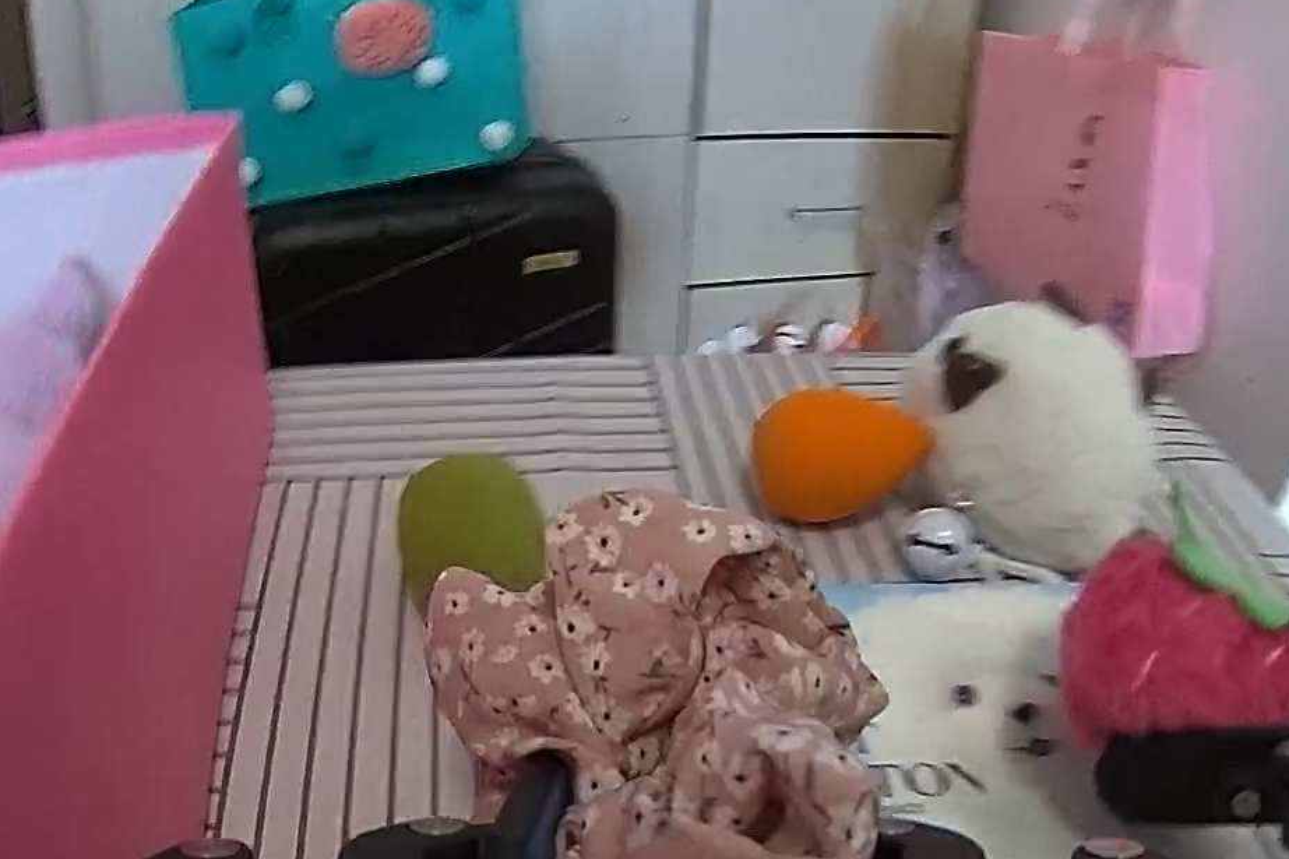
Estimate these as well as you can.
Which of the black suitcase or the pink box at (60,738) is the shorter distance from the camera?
The pink box
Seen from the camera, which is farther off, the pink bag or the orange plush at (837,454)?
The pink bag
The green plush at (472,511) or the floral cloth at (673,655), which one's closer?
The floral cloth
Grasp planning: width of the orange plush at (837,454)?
5.0 centimeters
